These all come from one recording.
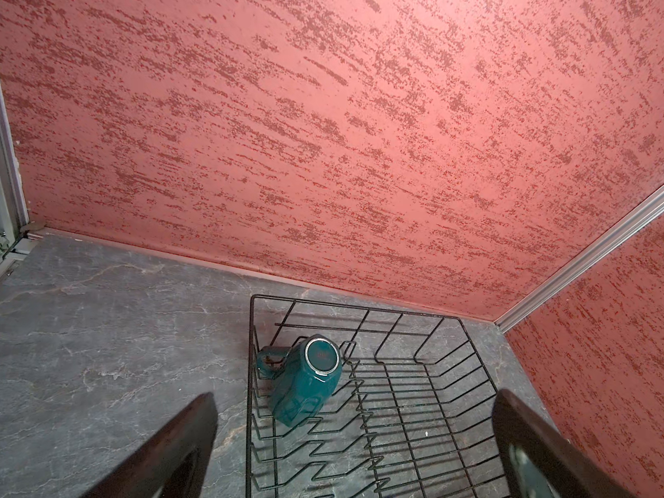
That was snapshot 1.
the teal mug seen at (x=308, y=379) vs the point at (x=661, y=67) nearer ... The teal mug seen at (x=308, y=379)
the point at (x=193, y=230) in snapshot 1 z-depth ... 537 mm
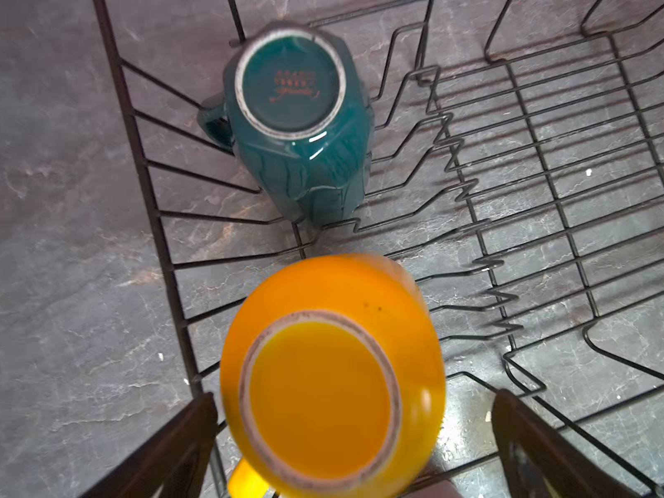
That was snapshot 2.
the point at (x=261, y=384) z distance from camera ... 90 mm
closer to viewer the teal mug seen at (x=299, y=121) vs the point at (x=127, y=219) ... The teal mug seen at (x=299, y=121)
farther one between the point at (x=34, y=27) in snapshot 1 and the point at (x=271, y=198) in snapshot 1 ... The point at (x=271, y=198) in snapshot 1
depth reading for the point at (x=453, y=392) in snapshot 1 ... 613 mm
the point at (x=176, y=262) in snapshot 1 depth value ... 535 mm
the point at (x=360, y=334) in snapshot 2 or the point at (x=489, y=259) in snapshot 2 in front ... The point at (x=360, y=334) in snapshot 2
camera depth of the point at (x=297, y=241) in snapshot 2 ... 235 mm
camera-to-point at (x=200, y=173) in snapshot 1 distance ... 464 mm
